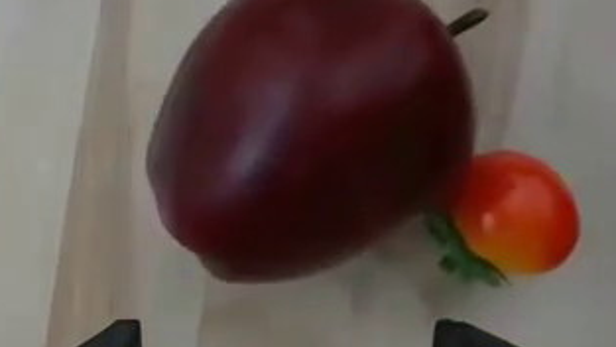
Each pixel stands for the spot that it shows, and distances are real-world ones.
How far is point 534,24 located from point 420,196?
8.0cm

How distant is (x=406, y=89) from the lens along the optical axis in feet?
0.425

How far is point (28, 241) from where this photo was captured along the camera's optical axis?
188mm

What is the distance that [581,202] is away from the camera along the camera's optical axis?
7.50 inches

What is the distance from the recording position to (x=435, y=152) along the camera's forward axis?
13.8 cm

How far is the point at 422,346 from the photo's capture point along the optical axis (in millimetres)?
187

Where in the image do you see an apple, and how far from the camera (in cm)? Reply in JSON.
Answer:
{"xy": [309, 115], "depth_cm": 12.8}

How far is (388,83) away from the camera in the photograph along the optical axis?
0.129 meters

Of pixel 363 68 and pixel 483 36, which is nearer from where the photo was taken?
pixel 363 68

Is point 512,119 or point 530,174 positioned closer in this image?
point 530,174

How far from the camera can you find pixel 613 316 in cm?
18.8

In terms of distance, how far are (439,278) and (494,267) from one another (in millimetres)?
25

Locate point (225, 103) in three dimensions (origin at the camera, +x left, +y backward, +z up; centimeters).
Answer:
(1.8, -13.3, 1.4)

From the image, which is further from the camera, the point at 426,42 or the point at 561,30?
the point at 561,30

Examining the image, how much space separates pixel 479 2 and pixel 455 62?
0.065m

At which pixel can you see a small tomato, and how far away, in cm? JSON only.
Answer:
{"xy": [516, 211], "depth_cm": 15.9}

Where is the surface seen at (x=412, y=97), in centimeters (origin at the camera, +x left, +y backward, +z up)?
(-2.0, -13.0, 1.4)

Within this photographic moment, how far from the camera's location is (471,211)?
16.3 centimetres

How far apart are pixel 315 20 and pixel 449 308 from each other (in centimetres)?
9.8
